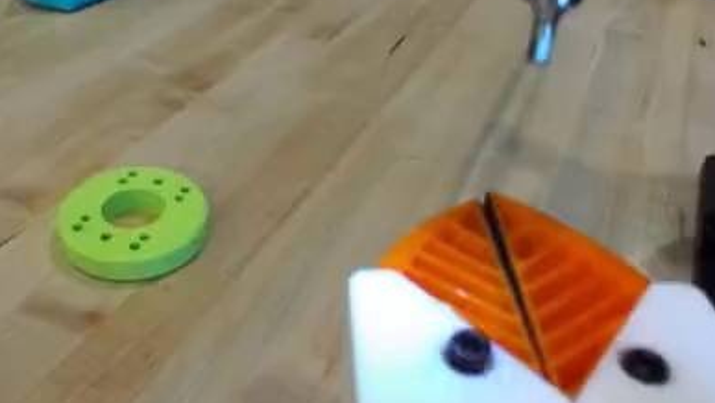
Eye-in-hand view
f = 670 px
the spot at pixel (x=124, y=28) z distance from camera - 62.4 centimeters
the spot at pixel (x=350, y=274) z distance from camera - 40.2 centimeters
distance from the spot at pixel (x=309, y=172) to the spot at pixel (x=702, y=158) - 31.3 centimeters
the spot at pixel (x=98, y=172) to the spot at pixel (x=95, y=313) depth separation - 9.4 centimeters
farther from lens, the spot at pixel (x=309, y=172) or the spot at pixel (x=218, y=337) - the spot at pixel (x=309, y=172)
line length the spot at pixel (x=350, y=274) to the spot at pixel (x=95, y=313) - 14.6 centimeters
